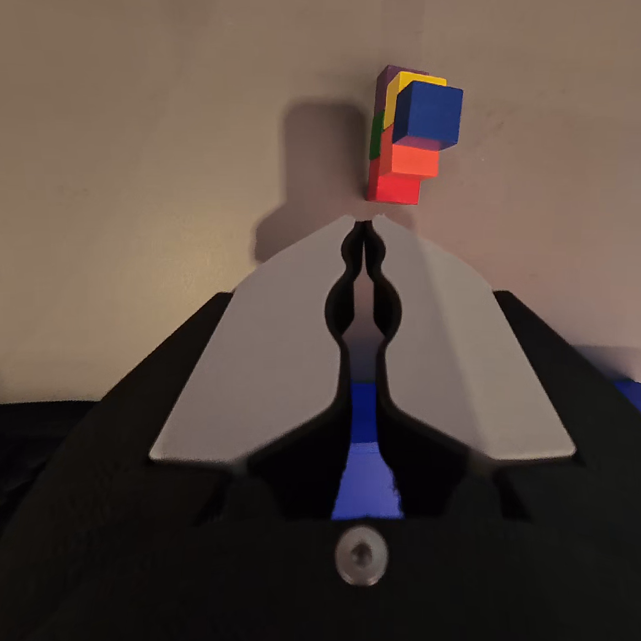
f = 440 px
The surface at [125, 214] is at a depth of 25.1 cm.
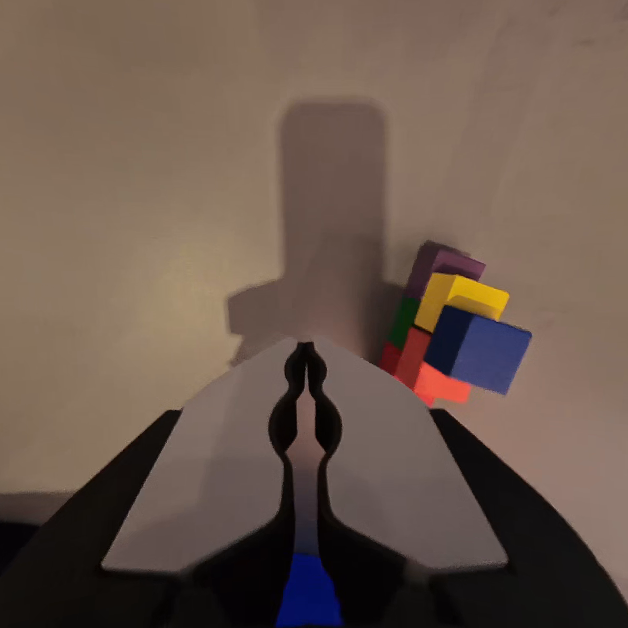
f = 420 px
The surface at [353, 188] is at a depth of 21.1 cm.
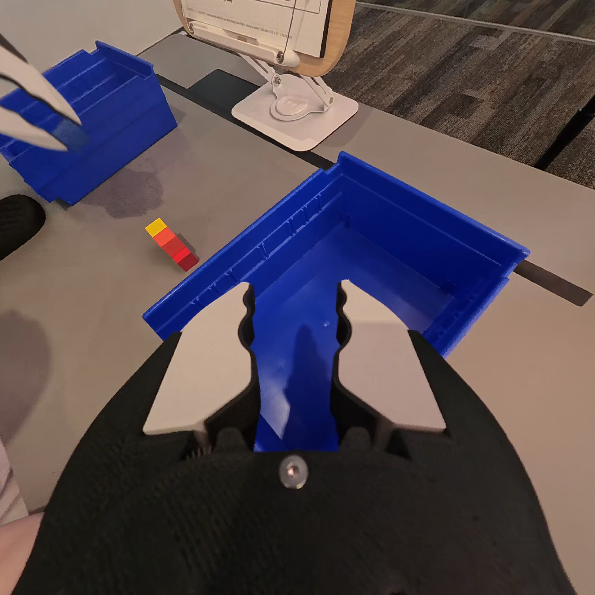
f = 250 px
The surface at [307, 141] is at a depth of 45.1 cm.
